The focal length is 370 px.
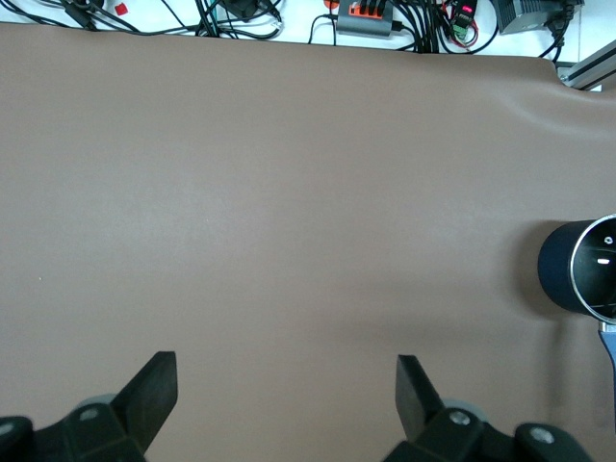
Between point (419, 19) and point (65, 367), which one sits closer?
point (65, 367)

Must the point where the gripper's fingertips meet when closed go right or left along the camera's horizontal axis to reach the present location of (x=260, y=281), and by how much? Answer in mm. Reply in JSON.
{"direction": "left", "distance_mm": 75}

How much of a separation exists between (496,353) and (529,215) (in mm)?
250

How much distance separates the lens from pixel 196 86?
636 millimetres

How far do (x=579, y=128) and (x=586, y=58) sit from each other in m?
0.12

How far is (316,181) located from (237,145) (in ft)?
0.48

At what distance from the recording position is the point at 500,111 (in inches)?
25.84

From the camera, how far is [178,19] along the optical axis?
2.151ft

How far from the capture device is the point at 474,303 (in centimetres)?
64.3

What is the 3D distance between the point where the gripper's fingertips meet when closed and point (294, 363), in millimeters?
488

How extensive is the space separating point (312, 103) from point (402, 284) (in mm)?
348

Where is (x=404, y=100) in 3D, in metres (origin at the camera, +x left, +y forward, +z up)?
(-0.164, 0.650, 0.235)

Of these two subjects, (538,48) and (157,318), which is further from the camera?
(538,48)

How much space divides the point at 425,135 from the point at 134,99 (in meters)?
0.51

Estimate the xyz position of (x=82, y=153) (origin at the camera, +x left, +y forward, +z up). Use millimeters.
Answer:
(386, 624, 138)

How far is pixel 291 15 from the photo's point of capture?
0.67 meters

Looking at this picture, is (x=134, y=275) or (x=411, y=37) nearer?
(x=134, y=275)

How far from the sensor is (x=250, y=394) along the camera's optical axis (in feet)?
2.04

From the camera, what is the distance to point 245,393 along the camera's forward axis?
0.62m

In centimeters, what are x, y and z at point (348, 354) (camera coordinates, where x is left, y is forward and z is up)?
(-6.4, 63.1, -20.3)

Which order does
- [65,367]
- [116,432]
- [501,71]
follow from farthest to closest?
[501,71] > [65,367] > [116,432]

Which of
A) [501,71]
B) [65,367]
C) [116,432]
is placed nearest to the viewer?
[116,432]

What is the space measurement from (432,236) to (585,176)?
29.9 cm

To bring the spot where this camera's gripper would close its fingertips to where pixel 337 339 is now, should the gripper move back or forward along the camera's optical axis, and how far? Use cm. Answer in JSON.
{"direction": "forward", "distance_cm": 46.7}

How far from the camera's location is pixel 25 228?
2.021 feet

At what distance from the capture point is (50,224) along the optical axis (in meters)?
0.62

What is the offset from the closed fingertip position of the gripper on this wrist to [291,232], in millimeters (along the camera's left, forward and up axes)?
(23, 470, 67)
